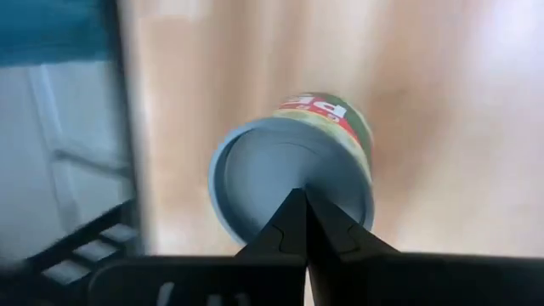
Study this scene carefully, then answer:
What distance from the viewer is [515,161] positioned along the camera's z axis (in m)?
0.121

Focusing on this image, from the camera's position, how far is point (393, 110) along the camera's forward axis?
0.424 feet

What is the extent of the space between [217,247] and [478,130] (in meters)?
0.176

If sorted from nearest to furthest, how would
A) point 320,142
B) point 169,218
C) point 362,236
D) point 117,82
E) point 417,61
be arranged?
point 362,236 → point 320,142 → point 417,61 → point 117,82 → point 169,218

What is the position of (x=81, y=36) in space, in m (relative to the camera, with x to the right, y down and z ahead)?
(-0.122, -0.075, 0.170)

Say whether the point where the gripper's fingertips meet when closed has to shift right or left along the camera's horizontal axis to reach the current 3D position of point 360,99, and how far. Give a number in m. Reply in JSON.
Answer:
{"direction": "right", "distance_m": 0.030}

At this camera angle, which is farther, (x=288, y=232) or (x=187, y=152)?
(x=187, y=152)

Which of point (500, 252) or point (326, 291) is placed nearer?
point (326, 291)

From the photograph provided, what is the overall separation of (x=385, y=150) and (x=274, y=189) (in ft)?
0.207

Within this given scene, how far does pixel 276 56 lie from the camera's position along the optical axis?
13.7 cm

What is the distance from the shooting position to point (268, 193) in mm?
113

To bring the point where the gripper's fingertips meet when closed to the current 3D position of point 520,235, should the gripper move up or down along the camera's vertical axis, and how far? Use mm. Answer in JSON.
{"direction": "down", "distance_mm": 20}

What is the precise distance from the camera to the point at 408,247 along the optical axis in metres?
0.153

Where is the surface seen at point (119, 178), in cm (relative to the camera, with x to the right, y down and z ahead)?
(-12.0, 1.7, 20.8)

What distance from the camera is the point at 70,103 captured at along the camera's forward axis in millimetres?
195

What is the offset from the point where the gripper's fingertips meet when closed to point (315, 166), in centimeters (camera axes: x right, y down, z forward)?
(0.4, -1.5, -0.7)

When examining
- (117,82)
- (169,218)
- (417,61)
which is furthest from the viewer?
(169,218)

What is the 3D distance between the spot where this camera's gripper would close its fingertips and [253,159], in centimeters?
2.6

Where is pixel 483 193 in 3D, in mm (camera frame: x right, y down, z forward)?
(99, 18, 130)

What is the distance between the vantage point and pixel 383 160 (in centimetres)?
14.0

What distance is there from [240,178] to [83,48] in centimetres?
14.5

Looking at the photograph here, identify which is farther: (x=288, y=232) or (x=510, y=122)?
(x=510, y=122)

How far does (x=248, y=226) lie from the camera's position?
122 millimetres

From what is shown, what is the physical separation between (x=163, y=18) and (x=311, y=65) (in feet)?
0.282

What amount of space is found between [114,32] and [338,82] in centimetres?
13.5

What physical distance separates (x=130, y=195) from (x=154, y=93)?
9.0cm

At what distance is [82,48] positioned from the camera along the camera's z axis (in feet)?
0.568
